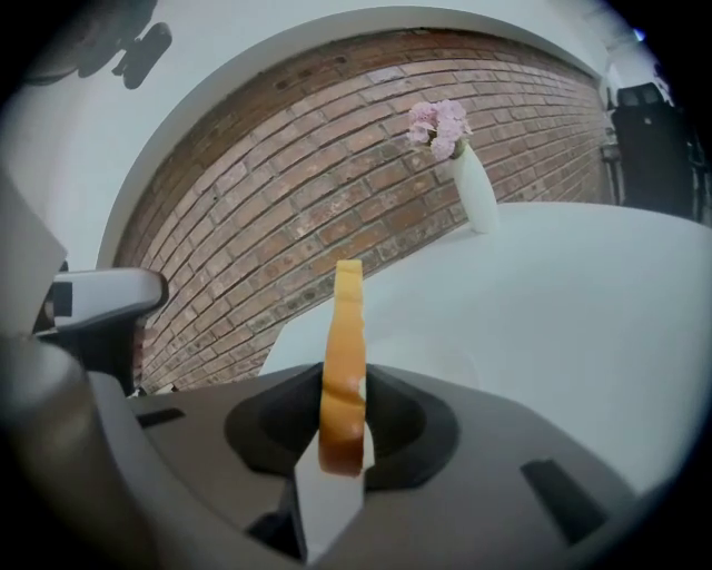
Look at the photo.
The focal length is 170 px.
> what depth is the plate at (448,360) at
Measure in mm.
152 mm, roughly.
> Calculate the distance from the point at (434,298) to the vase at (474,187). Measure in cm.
It's about 25.6 cm.
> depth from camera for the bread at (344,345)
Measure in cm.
Somewhere near 10.1 cm.
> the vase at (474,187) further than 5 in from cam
yes
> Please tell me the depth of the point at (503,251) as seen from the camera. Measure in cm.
The point at (503,251) sits about 23.2 cm away.
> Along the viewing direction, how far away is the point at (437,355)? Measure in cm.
It's 16.4 cm away.
